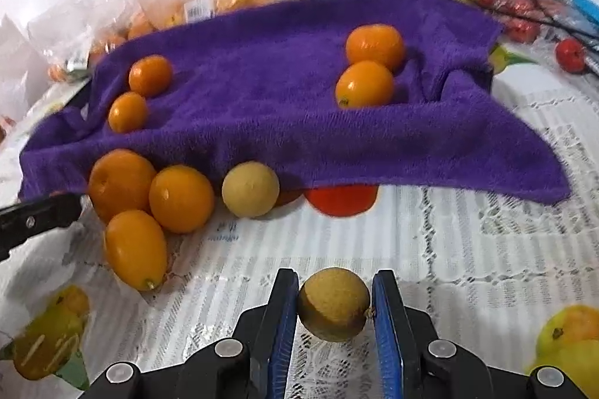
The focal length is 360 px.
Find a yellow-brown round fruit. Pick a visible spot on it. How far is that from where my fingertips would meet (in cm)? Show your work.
Where the fingertips would meet: at (337, 288), depth ≈ 12.9 cm
Yellow-brown round fruit: at (335, 312), depth ≈ 10.5 cm
Forward = object depth − fingertip depth = 10.5 − 12.9 = -2.4 cm
Right of the fingertips ≈ -0.1 cm
Down from the fingertips ≈ 0.1 cm
Straight-line distance = √(forward² + right² + down²) = √((-2.4)² + (-0.1)² + 0.1²) = 2.4 cm
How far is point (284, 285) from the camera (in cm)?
10.5
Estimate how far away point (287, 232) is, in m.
0.17
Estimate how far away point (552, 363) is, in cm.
10.2
